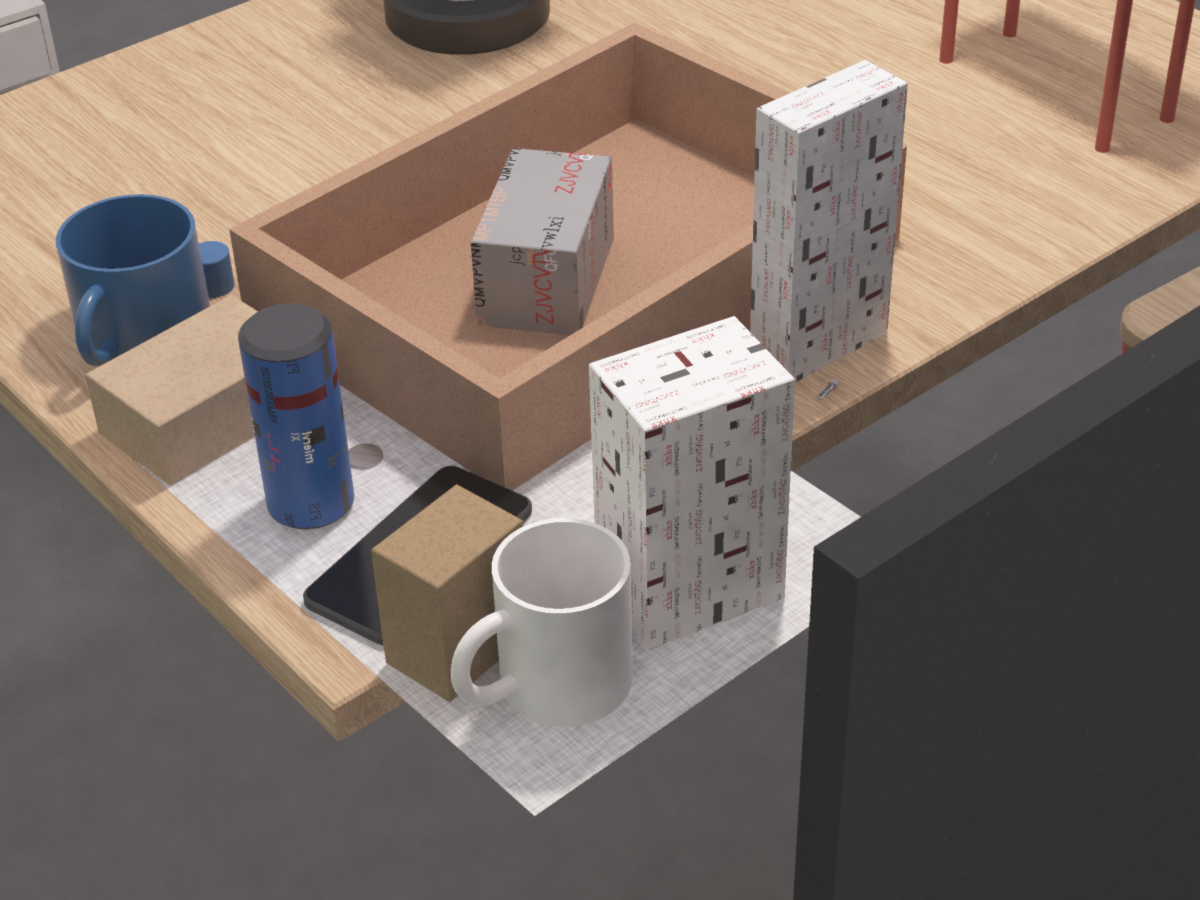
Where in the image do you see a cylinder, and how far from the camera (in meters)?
(217, 268), 1.395 meters

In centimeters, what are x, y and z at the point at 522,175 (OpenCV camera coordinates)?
(-5.3, -18.6, 138.8)

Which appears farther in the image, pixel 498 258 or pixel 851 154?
pixel 498 258

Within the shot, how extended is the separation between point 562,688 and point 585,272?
368 millimetres

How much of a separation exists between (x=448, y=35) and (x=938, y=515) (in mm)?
1072

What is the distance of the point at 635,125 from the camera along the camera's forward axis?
1.565 m

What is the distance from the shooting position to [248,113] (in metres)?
1.599

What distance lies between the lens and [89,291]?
129.9 centimetres

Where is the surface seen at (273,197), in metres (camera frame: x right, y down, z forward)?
(-0.240, -0.186, 1.505)

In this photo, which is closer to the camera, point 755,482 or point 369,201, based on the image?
point 755,482

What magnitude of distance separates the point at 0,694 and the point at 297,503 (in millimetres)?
1304

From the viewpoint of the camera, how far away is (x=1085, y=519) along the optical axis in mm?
726

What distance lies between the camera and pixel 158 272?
4.303ft

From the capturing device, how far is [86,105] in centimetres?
161.5

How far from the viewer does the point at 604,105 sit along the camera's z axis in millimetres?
1538

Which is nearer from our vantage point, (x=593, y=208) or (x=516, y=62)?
(x=593, y=208)

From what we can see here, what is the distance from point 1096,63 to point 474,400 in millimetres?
682

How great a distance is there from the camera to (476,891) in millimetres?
2141
